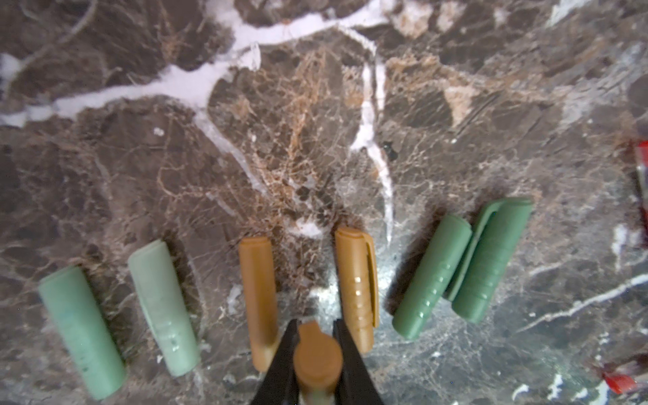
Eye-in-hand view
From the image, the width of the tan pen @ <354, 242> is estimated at 1.8 centimetres.
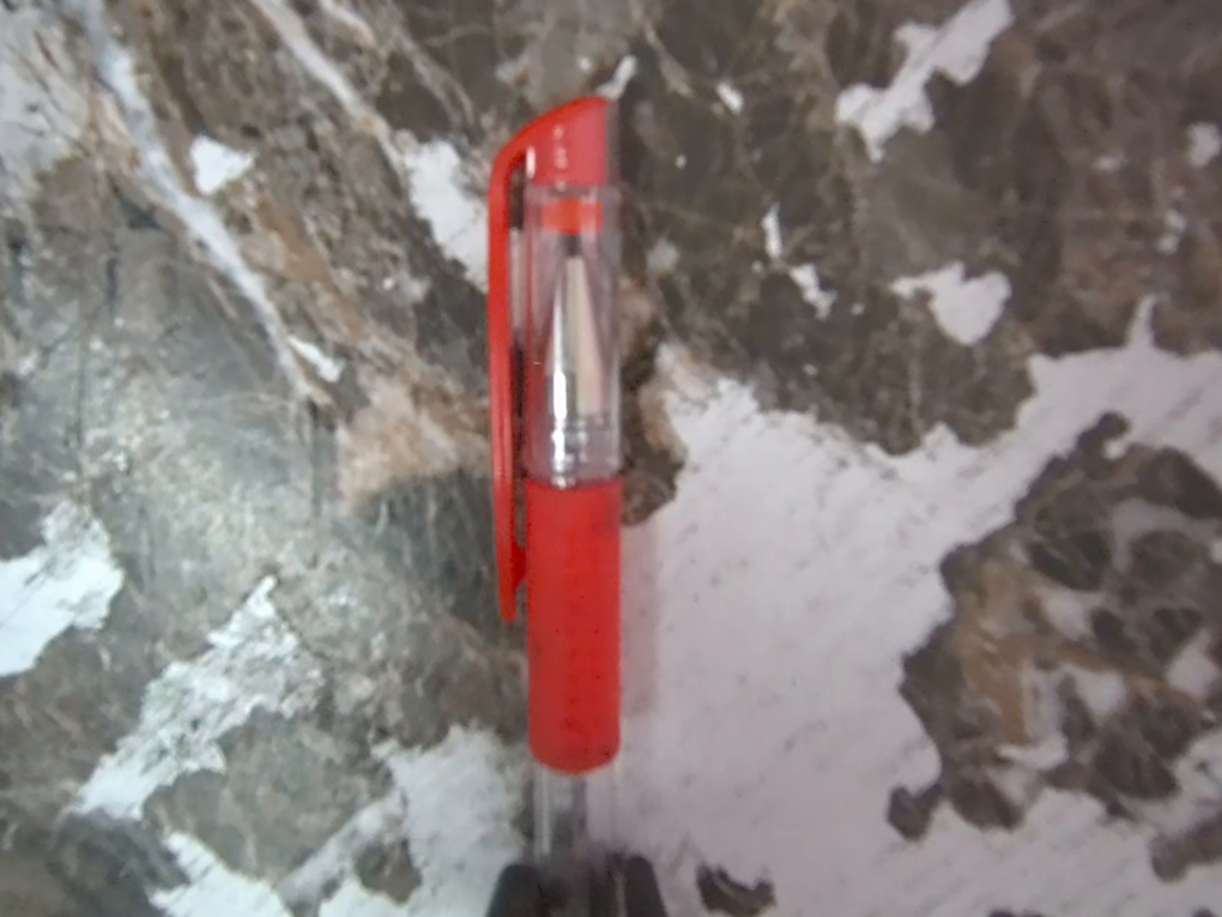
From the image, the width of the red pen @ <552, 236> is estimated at 1.4 centimetres.
